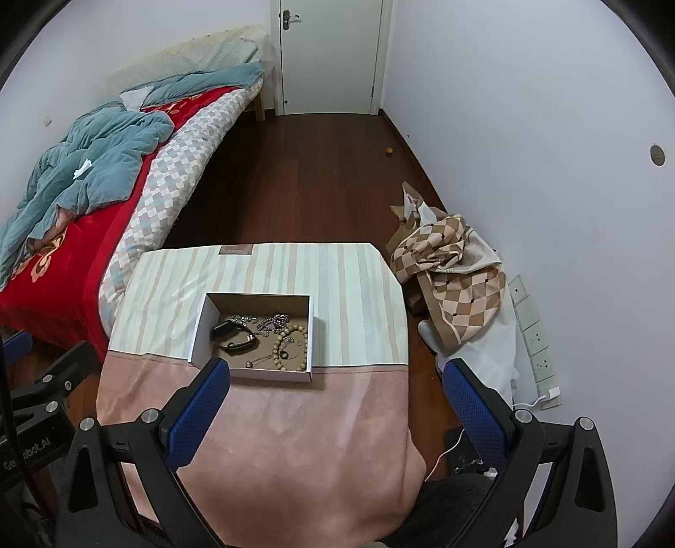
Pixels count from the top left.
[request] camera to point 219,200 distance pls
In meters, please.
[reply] Around 1.273 m.
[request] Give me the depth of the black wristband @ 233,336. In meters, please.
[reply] It's roughly 0.419 m from the lens.
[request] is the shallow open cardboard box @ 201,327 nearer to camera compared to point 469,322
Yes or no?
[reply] Yes
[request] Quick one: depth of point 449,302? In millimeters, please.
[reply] I'd estimate 762 mm.
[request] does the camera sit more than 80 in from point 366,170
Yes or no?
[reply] No
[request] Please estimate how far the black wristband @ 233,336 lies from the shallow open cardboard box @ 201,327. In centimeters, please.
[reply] roughly 7.0 cm
